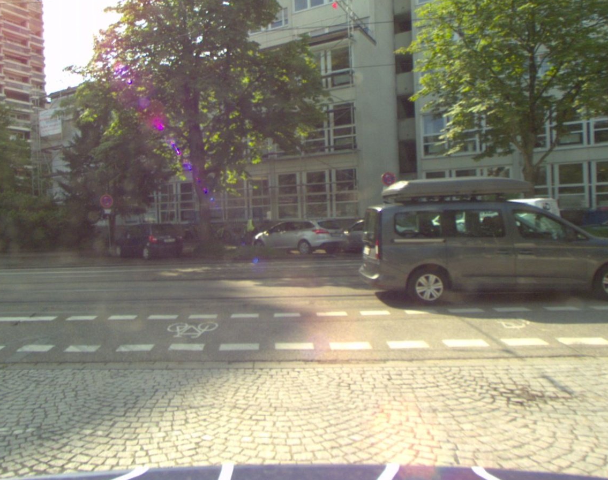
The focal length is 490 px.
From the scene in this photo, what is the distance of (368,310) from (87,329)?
4.63 m

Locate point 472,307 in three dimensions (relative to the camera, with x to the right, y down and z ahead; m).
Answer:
(2.65, 1.09, 8.54)

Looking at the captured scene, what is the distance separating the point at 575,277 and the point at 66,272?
15.1m

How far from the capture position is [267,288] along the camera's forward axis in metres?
10.5

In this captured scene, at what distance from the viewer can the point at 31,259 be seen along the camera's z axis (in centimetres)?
2172

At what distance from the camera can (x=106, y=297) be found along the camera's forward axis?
10.6 m

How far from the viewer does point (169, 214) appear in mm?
32570

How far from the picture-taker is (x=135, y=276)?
14.5 m

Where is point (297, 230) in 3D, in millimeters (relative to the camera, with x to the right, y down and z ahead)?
(-422, -373, 19324)

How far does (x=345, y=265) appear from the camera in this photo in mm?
7788

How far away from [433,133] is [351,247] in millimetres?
26453

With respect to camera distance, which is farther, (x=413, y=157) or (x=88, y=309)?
(x=413, y=157)

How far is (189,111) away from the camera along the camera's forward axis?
1796 centimetres

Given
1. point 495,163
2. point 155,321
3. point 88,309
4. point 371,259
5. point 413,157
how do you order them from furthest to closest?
point 413,157 → point 495,163 → point 88,309 → point 155,321 → point 371,259

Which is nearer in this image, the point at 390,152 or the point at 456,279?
the point at 456,279

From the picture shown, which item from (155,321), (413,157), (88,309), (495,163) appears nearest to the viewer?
(155,321)

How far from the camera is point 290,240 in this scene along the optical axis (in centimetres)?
1944

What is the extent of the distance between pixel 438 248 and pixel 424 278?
0.52m

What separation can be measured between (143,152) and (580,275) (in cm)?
1752

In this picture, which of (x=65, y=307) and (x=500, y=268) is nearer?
(x=500, y=268)

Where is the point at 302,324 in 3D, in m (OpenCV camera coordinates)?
(-0.08, 1.28, 7.60)

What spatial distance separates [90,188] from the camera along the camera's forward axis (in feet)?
75.1

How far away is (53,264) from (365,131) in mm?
17033
